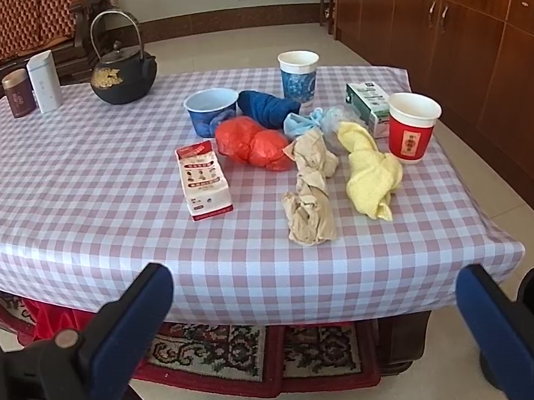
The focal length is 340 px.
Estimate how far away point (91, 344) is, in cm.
6.1
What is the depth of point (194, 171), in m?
0.39
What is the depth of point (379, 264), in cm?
32.9
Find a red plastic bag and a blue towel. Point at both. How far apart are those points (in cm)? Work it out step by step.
Red plastic bag: at (242, 138), depth ~ 41.6 cm
Blue towel: at (267, 108), depth ~ 49.5 cm
Offset across the image ~ 5.6 cm
Depth offset = 49.5 - 41.6 = 7.9 cm
Total distance = sqrt(offset across the image**2 + depth offset**2) = sqrt(5.6**2 + 7.9**2) = 9.7 cm
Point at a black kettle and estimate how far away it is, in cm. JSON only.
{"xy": [123, 76], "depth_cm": 55.3}
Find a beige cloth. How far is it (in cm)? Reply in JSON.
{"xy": [307, 207], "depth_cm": 34.2}
